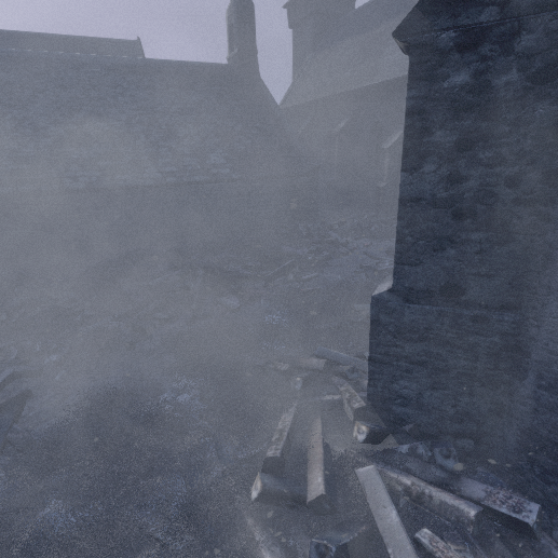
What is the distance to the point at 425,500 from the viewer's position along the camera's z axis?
3559 mm

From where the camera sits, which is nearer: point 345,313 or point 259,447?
point 259,447

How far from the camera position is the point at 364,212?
21373mm

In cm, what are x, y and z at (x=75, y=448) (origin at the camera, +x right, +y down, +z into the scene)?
(-269, 223, 444)

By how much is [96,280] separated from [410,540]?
981 cm

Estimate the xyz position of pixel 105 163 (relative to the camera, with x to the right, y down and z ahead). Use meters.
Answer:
(-7.43, -4.93, 14.34)

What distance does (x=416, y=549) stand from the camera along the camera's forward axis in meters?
3.29

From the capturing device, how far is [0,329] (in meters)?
7.70

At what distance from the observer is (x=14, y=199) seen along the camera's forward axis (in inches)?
496

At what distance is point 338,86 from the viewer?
70.6 feet

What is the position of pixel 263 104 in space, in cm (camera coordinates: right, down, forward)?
(-92, -1010, 1983)

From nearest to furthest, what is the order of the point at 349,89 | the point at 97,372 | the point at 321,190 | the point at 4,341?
the point at 97,372 → the point at 4,341 → the point at 349,89 → the point at 321,190

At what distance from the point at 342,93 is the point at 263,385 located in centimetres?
1988

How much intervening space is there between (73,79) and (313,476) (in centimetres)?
2020

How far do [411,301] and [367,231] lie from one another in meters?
13.1

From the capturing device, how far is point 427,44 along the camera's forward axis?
9.98ft

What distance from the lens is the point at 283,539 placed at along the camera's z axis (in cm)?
338

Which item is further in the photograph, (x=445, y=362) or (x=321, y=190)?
(x=321, y=190)

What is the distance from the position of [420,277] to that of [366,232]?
43.4ft

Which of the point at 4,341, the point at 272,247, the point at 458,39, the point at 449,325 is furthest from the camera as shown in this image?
the point at 272,247

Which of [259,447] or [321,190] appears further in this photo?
[321,190]

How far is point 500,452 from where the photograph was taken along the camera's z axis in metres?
3.86

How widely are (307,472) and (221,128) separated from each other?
17.3 metres
